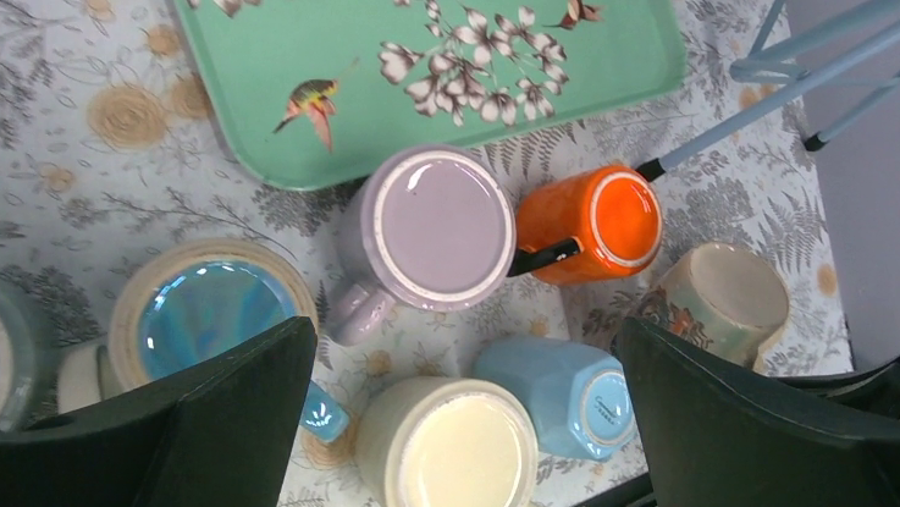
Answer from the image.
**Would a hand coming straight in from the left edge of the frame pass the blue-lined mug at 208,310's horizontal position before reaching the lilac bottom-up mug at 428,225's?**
Yes

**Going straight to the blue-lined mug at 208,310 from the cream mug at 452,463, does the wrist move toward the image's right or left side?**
Left

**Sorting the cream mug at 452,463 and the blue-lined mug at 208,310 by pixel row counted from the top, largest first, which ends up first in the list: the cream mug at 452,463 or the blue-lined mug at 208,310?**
The cream mug

